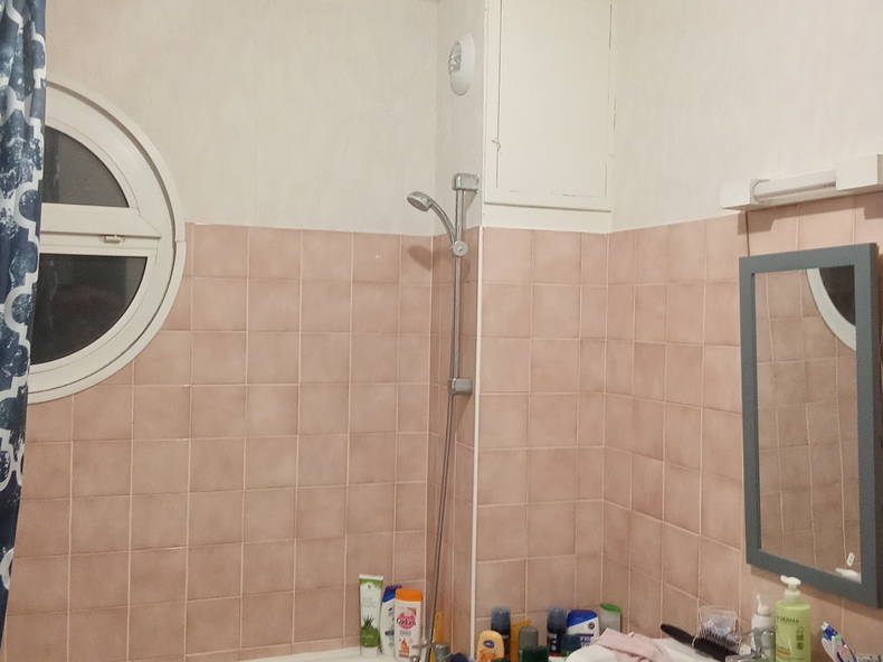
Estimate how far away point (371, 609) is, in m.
2.77
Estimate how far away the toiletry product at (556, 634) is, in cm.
259.6
